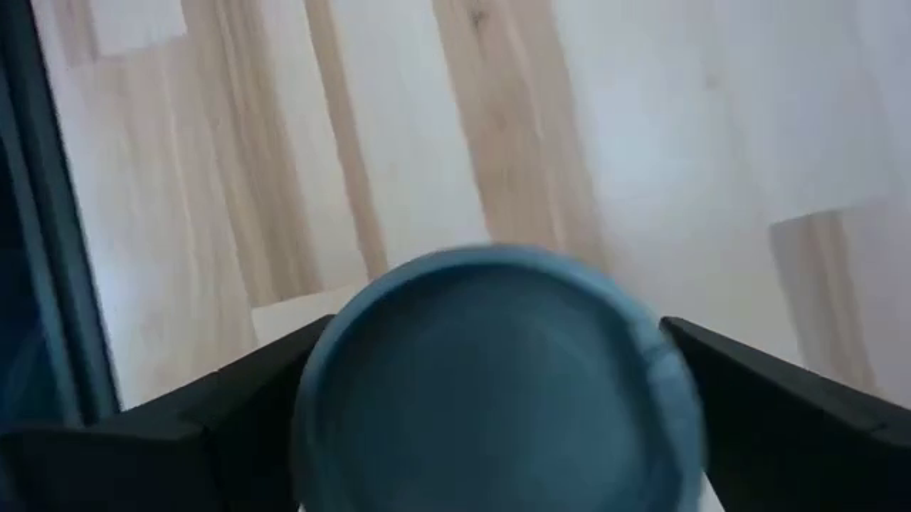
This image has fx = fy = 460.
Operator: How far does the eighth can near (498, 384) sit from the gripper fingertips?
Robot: About 24 mm.
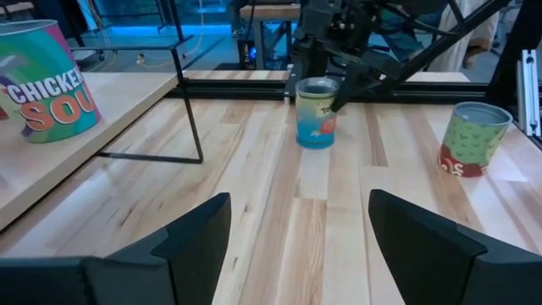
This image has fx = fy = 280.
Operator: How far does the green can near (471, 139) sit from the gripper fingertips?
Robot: About 351 mm.
